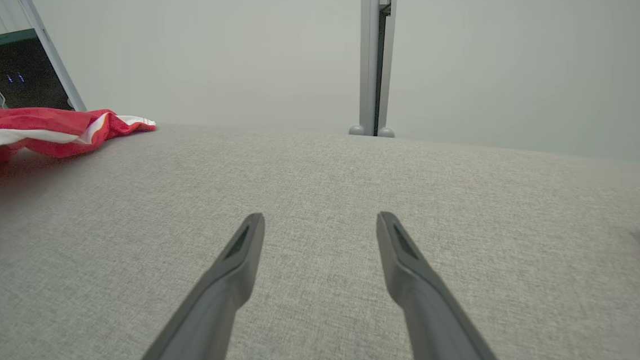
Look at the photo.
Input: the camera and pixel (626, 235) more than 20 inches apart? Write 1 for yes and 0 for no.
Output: 0
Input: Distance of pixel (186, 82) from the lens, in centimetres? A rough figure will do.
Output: 79 centimetres
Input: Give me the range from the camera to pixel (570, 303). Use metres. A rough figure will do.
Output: 0.14 metres
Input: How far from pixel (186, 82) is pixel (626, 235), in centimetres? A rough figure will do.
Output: 90 centimetres
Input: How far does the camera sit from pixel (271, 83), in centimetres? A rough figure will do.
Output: 71 centimetres
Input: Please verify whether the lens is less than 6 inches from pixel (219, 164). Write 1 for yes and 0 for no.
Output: 0
